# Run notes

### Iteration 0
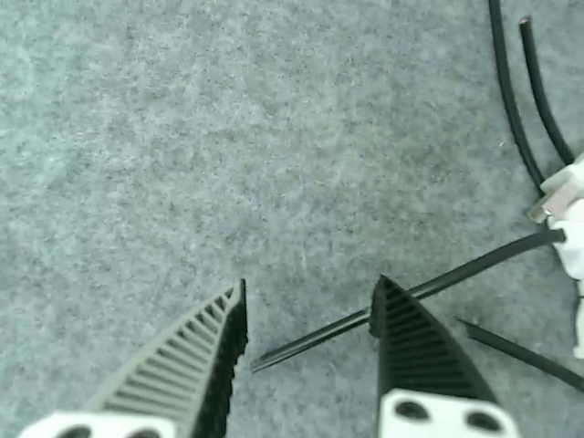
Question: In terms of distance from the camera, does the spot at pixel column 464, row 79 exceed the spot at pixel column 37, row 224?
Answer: yes


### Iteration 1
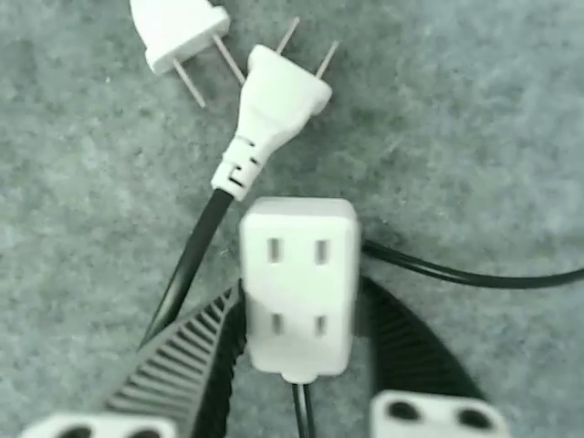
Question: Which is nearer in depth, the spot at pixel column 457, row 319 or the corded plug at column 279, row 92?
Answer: corded plug at column 279, row 92

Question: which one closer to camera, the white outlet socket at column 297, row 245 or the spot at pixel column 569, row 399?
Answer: white outlet socket at column 297, row 245


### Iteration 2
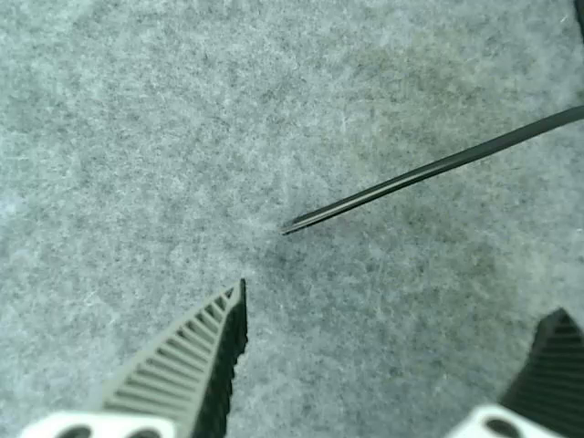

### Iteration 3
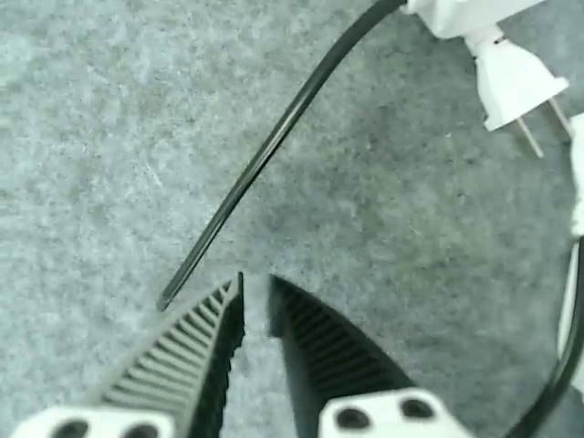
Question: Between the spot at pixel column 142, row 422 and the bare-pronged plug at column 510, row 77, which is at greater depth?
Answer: bare-pronged plug at column 510, row 77

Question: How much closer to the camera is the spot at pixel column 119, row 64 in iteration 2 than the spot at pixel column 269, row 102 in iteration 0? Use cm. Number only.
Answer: 2.7

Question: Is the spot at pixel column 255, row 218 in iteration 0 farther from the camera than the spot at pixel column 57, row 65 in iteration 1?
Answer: yes

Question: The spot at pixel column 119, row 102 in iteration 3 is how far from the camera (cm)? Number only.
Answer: 14.8

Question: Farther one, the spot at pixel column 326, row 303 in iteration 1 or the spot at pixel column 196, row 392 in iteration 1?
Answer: spot at pixel column 326, row 303 in iteration 1

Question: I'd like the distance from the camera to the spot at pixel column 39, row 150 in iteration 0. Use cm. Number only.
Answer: 16.7

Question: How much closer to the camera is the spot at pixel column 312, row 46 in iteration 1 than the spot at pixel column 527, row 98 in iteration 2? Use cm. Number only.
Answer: 4.4

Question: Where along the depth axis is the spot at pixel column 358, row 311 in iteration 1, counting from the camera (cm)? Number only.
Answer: 11.3

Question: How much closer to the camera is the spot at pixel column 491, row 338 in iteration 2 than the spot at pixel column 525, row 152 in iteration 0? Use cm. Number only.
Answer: 2.4

